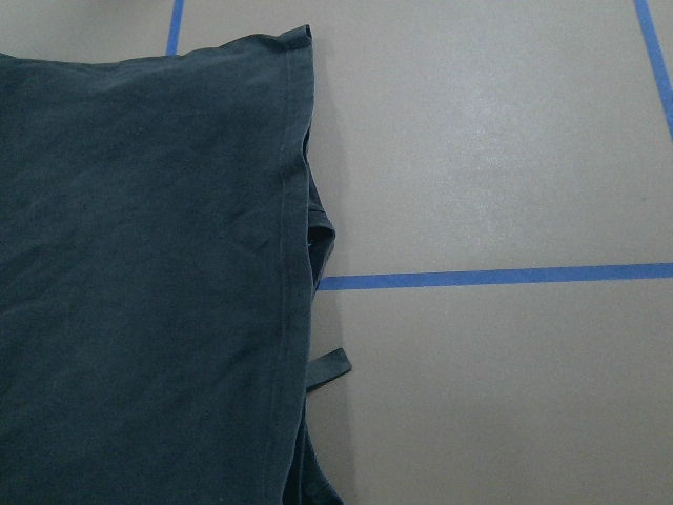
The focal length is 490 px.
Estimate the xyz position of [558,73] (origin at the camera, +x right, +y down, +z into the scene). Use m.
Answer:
(0.173, -0.139, 0.379)

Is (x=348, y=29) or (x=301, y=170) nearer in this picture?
(x=301, y=170)

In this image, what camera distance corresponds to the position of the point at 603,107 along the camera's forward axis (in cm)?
36.3

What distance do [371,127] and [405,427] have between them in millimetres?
222

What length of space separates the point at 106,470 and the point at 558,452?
0.279 meters

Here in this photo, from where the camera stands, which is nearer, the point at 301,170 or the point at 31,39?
the point at 301,170

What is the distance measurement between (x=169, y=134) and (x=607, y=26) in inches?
14.38

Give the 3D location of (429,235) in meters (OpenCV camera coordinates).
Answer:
(0.065, -0.011, 0.344)

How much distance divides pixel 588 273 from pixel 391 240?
131 mm

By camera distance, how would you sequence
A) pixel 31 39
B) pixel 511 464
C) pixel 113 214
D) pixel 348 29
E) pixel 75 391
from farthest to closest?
pixel 31 39
pixel 348 29
pixel 113 214
pixel 75 391
pixel 511 464

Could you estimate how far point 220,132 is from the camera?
396 millimetres

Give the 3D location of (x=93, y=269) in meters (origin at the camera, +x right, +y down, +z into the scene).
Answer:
(-0.182, 0.014, 0.362)

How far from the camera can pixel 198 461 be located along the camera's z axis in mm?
303

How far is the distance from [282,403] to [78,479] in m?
0.139

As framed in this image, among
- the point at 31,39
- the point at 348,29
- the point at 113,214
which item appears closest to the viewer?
the point at 113,214

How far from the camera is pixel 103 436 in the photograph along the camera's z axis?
317mm

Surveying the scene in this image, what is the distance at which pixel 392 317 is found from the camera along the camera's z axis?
32.6 centimetres

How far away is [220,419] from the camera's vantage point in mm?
311

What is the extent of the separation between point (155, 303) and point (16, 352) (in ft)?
0.343

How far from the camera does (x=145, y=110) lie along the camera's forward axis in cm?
41.1

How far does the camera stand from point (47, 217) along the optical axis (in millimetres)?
384

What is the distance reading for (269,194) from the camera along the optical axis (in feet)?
1.206

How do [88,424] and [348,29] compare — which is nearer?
[88,424]
